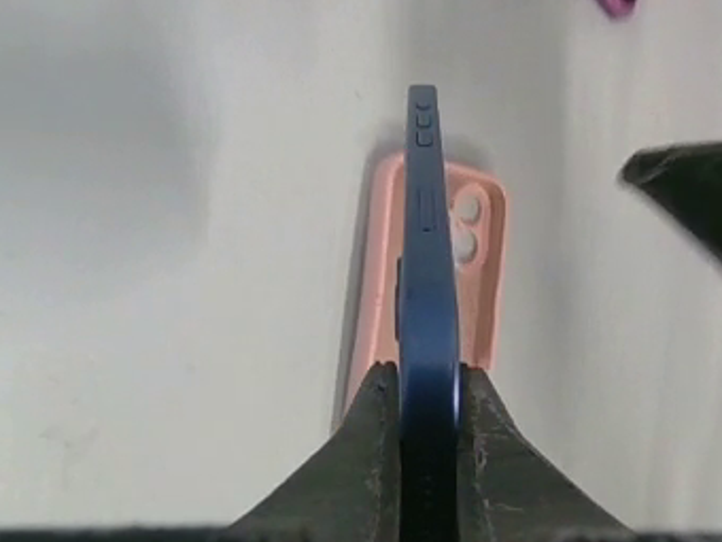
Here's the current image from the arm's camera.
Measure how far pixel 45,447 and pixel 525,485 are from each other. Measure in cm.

21.4 centimeters or so.

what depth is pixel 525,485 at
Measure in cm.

Approximately 9.0 centimeters.

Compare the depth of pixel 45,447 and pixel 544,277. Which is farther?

Pixel 544,277 sits farther back.

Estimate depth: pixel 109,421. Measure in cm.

That's 27.9 centimeters.

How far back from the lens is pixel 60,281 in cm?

Depth: 26.7 centimeters.

